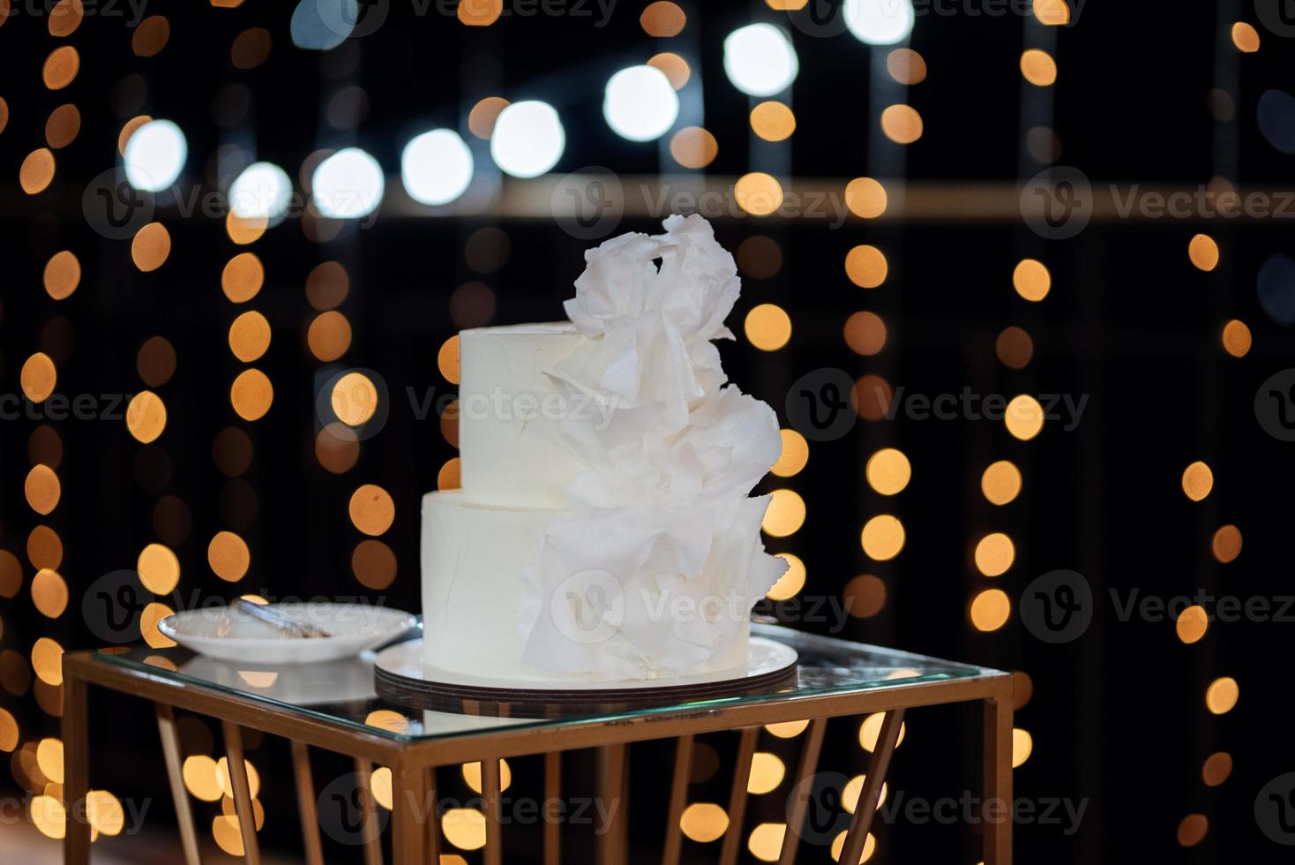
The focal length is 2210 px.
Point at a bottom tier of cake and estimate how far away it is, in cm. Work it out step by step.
Position in the image: (495, 590)
Endpoints: (422, 552), (738, 668)
Apparent size = √((738 − 422)² + (668 − 552)²) = 337 px
True size ≈ 24.3 cm
Depth = focal length × true size / apparent size = 2210 × 24.3 / 337 = 159.4 cm
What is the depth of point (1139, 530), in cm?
228.2
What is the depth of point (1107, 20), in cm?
228.5
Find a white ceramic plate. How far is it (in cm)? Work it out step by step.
Position in the image: (277, 643)
Endpoints: (166, 636), (415, 623)
Apparent size = √((415 − 166)² + (636 − 623)²) = 249 px
True size ≈ 19.5 cm
Depth = focal length × true size / apparent size = 2210 × 19.5 / 249 = 173.1 cm
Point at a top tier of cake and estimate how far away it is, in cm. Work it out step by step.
Position in the image: (517, 416)
Endpoints: (517, 325), (517, 507)
Apparent size = 507 − 325 = 182 px
True size ≈ 13.3 cm
Depth = focal length × true size / apparent size = 2210 × 13.3 / 182 = 161.5 cm
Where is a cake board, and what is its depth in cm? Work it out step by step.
Position in the image: (572, 692)
Endpoints: (377, 688), (793, 680)
Apparent size = √((793 − 377)² + (688 − 680)²) = 416 px
True size ≈ 29.0 cm
Depth = focal length × true size / apparent size = 2210 × 29.0 / 416 = 154.1 cm
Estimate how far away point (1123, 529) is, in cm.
228.5
